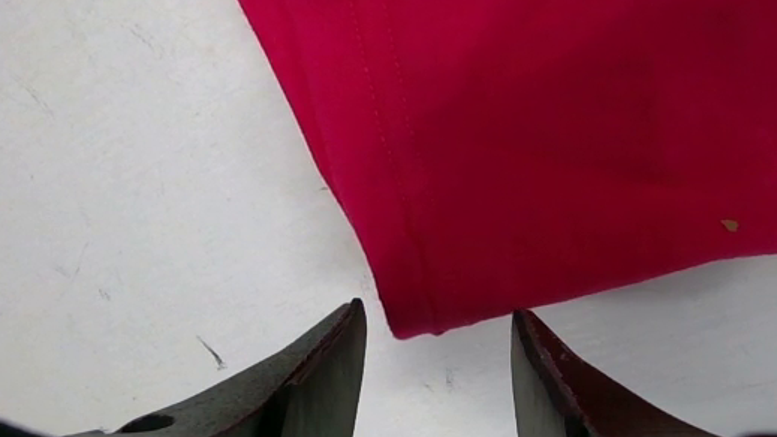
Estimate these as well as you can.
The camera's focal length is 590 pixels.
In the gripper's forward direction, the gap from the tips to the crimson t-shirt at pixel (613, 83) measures 3 cm.
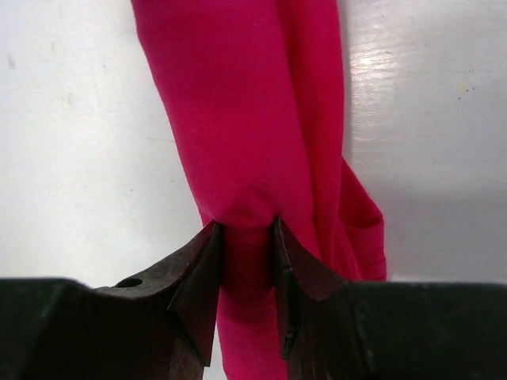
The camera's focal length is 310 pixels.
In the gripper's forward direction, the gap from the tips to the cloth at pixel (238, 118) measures 2 cm.
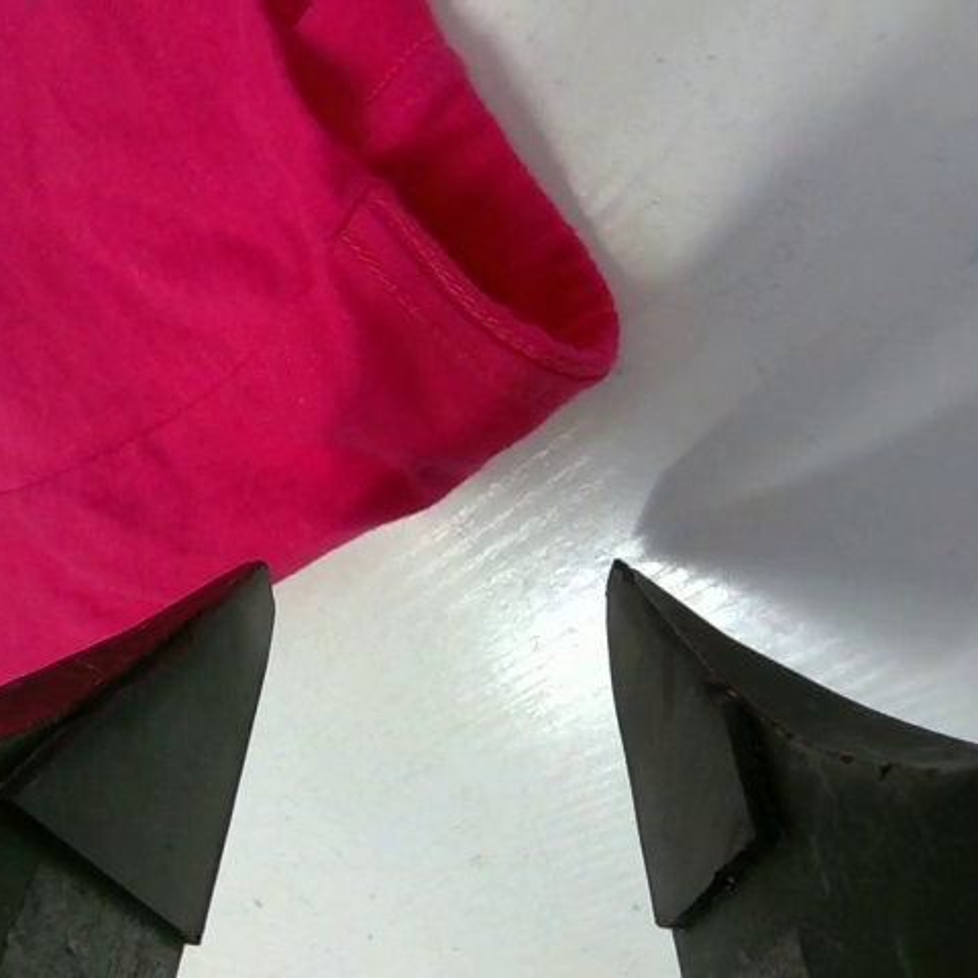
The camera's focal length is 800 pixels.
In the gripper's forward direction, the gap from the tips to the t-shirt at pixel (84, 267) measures 8 cm.
